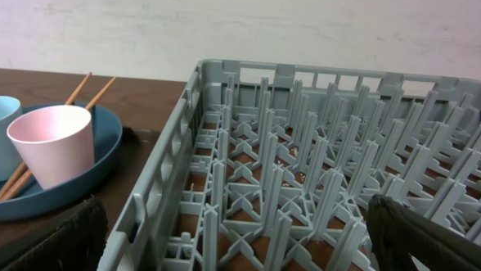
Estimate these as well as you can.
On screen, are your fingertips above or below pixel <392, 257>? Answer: Above.
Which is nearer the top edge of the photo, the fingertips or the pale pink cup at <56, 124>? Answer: The pale pink cup at <56, 124>.
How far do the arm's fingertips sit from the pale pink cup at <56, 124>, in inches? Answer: About 11.5 in.
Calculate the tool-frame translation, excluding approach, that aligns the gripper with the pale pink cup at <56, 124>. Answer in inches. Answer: 8.0 in left, 2.2 in down.
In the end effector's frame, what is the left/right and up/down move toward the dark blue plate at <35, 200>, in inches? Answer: 7.3 in left, 3.9 in down.
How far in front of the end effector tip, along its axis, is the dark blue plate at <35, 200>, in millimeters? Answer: Approximately 123 mm.
